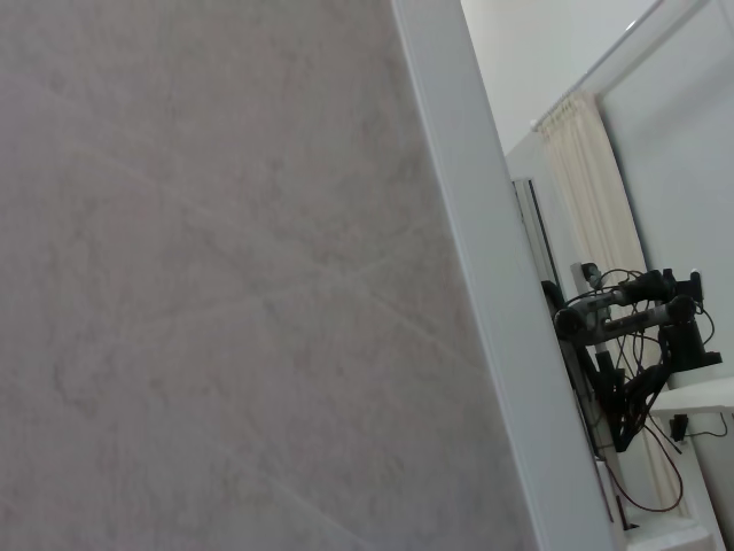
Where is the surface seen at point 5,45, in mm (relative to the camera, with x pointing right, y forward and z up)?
(-283, 536, 177)

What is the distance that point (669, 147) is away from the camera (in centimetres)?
239.5

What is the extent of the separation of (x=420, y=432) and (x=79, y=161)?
12.82 inches

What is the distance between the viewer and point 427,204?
0.558 metres

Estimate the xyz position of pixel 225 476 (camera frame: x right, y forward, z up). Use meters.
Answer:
(-0.105, 0.492, -0.141)

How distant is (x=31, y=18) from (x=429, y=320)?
0.388 metres

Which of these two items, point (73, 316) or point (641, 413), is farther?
point (641, 413)

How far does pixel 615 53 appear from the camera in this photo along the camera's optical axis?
2.495 metres

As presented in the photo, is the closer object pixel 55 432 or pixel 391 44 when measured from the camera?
pixel 55 432

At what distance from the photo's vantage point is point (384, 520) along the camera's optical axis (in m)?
0.503

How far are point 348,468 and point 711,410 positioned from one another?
1686mm

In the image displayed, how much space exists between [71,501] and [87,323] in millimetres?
121

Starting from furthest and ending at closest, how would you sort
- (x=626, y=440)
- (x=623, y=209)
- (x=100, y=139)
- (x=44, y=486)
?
(x=623, y=209)
(x=626, y=440)
(x=100, y=139)
(x=44, y=486)

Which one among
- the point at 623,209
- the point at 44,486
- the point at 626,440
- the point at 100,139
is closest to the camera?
the point at 44,486

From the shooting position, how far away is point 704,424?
2214mm

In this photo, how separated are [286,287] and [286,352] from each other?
50 millimetres

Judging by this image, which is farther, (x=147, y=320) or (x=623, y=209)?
(x=623, y=209)

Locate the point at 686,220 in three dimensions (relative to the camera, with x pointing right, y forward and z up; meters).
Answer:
(1.043, 2.346, 0.188)

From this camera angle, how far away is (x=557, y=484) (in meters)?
0.517

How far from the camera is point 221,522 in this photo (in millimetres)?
486

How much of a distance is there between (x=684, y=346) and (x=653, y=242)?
3.222 feet

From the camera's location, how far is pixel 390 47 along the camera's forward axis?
1.917ft

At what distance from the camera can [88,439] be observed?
1.590 ft
